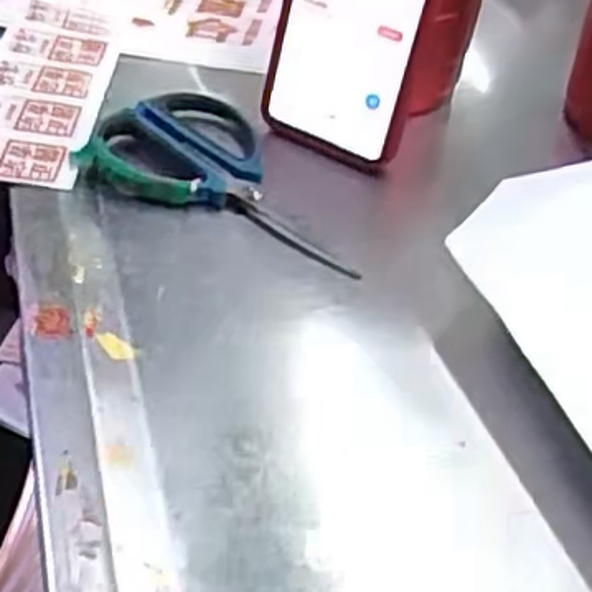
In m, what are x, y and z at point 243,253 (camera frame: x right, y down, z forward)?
(-0.025, -0.021, 0.474)

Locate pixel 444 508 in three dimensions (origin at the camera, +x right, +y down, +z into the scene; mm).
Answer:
(55, 79, 373)

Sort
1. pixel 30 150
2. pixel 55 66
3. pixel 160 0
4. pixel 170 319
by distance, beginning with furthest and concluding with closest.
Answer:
1. pixel 160 0
2. pixel 55 66
3. pixel 30 150
4. pixel 170 319

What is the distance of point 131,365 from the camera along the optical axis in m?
0.419

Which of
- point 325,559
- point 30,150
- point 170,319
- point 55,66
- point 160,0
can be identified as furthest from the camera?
point 160,0

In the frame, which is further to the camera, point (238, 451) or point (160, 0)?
point (160, 0)

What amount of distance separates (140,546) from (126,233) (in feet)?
0.585

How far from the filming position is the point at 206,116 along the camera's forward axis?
0.552 meters

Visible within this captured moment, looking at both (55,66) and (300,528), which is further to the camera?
(55,66)

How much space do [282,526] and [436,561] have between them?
56mm

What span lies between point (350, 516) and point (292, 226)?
16.7 cm

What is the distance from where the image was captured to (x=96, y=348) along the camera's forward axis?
0.417m

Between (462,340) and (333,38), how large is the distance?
0.608 ft

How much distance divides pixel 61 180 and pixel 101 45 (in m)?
0.134

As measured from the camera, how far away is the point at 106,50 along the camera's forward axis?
23.44 inches

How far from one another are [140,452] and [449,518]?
0.118 meters

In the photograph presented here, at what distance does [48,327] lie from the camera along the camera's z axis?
0.423 metres

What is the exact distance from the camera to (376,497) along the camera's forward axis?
37.6cm

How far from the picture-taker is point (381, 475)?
1.259 feet

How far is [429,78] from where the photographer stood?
0.540 metres

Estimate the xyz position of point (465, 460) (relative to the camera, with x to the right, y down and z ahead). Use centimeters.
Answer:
(6.6, 6.4, 39.3)

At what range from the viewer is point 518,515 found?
377 millimetres

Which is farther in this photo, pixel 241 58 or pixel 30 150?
pixel 241 58
